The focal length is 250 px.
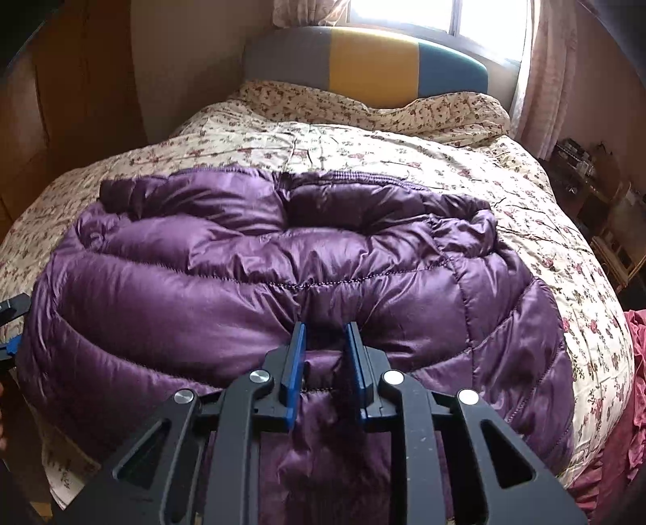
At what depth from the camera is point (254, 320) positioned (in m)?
0.119

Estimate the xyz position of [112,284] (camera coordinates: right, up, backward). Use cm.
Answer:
(-13.0, -0.9, -11.3)

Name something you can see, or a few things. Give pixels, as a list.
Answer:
- cluttered low stand (594, 181)

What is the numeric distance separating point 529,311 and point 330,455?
0.142 metres

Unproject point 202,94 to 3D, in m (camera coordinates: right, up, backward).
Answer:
(-0.708, 1.043, -1.075)

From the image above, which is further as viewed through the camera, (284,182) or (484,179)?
(484,179)

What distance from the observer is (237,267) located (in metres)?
0.133

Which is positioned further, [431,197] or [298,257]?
[431,197]

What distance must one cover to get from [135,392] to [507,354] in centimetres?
20.2

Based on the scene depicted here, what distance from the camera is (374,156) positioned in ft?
1.262

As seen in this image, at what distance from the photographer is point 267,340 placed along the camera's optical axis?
116 millimetres

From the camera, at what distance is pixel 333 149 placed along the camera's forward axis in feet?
1.298

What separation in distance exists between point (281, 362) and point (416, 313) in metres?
0.074

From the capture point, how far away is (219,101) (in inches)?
43.91

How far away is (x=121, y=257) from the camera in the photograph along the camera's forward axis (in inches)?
5.18

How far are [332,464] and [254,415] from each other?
0.051 meters

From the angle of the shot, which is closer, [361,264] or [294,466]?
[294,466]

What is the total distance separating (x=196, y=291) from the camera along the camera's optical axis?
0.120 metres
